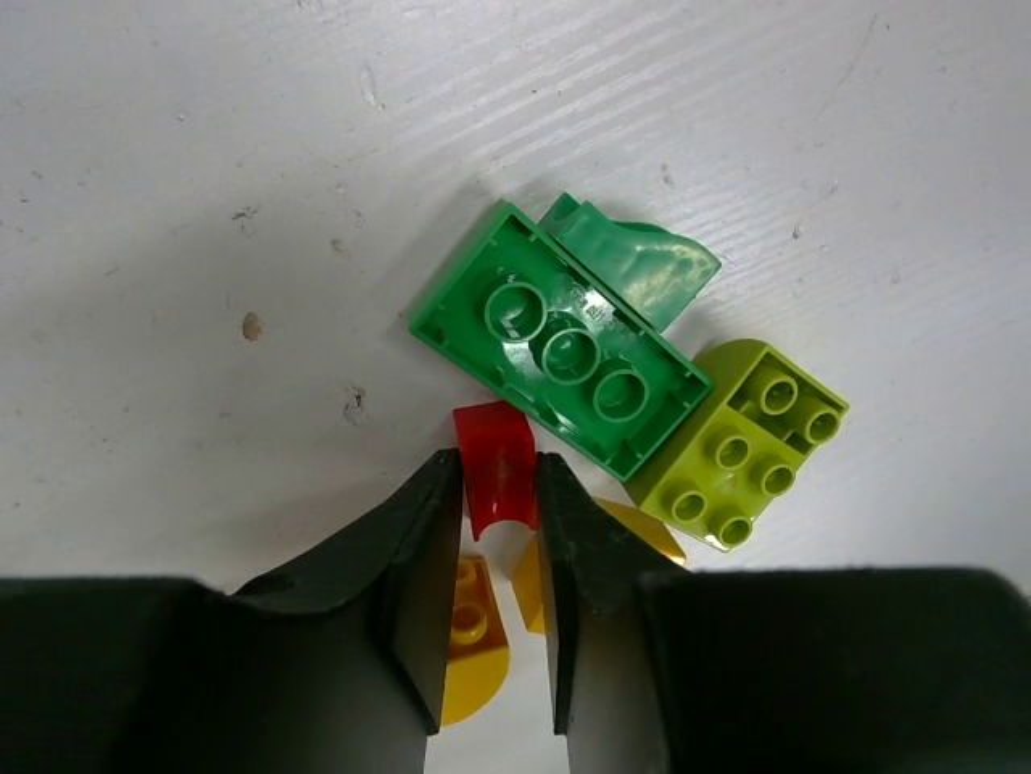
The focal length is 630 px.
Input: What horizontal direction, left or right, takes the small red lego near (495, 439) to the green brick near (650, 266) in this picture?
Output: Right
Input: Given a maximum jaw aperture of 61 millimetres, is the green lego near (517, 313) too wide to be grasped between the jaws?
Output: Nope
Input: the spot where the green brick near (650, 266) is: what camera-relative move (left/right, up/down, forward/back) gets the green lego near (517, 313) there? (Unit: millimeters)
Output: Right: 26 millimetres; up: 9 millimetres; back: 4 millimetres
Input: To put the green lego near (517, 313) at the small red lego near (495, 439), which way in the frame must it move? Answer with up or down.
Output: Down
